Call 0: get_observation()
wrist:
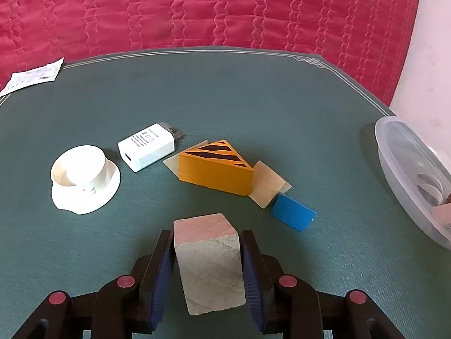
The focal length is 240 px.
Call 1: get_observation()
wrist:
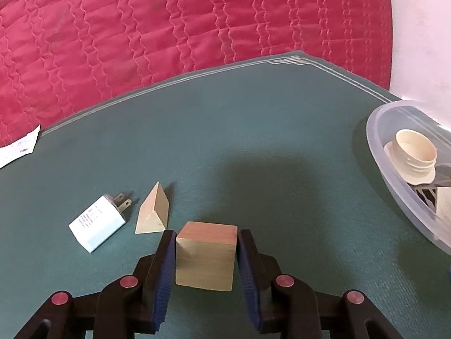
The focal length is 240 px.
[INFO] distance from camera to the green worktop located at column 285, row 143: 0.238 meters
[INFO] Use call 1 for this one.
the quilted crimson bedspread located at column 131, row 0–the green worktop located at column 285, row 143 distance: 0.431 meters
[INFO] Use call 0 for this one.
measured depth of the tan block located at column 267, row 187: 0.182 meters
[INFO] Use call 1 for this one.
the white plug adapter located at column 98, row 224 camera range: 0.172 meters
